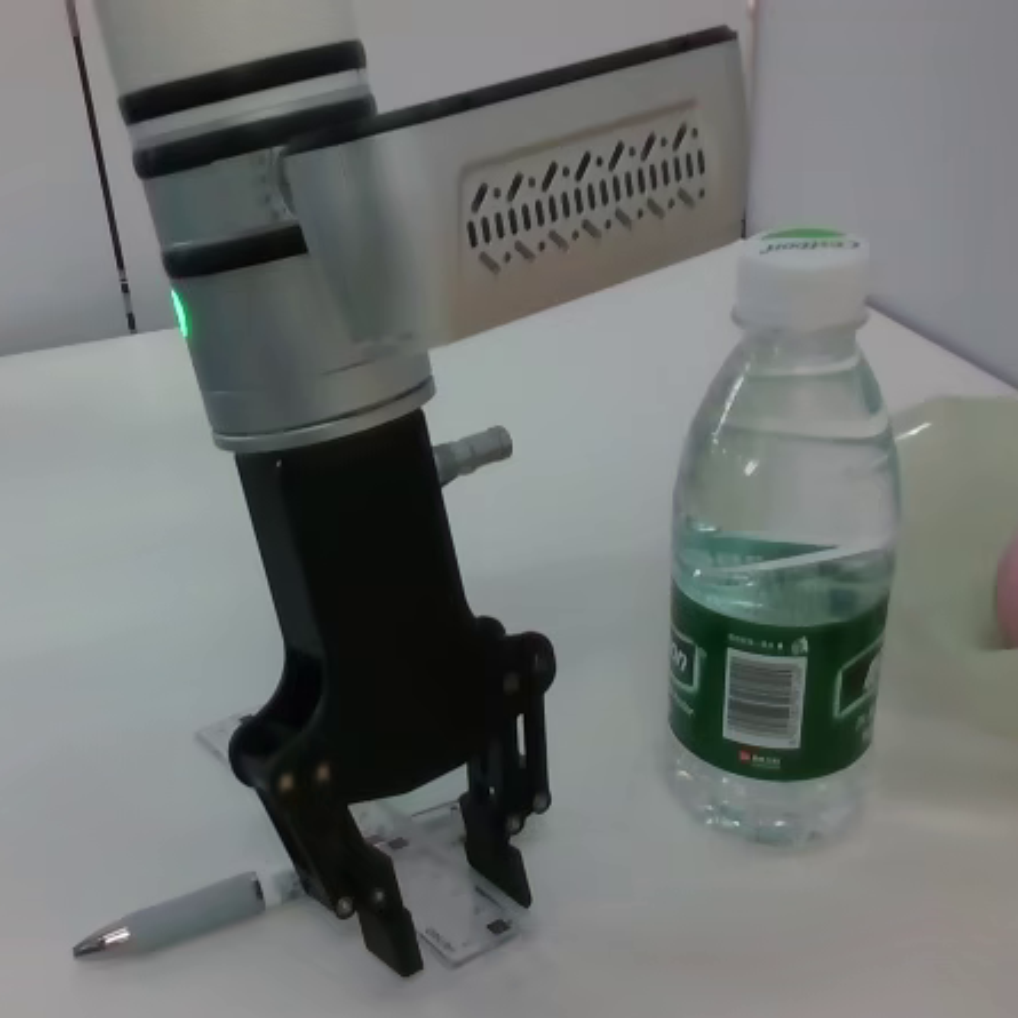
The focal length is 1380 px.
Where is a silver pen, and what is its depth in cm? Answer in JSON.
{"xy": [239, 897], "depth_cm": 40.2}
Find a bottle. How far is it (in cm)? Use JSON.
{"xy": [788, 467], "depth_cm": 36.1}
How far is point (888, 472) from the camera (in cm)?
36.7
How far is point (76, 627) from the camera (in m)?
0.563
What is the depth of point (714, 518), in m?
0.373
